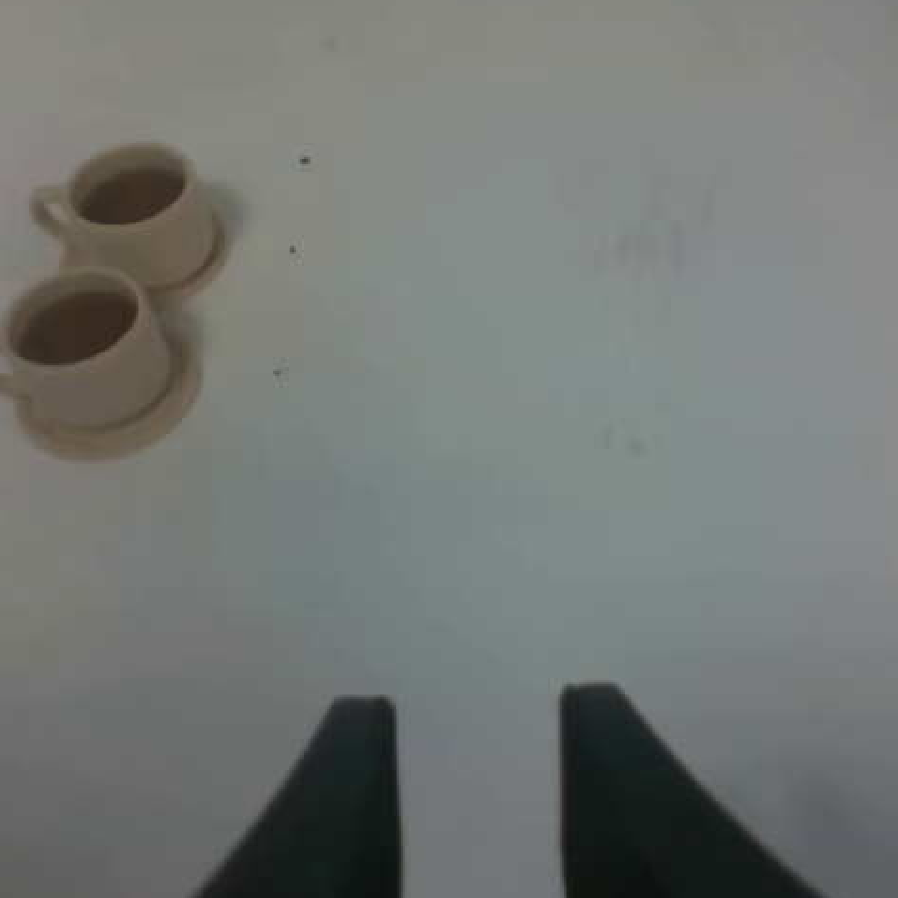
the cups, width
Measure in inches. 2.3 inches
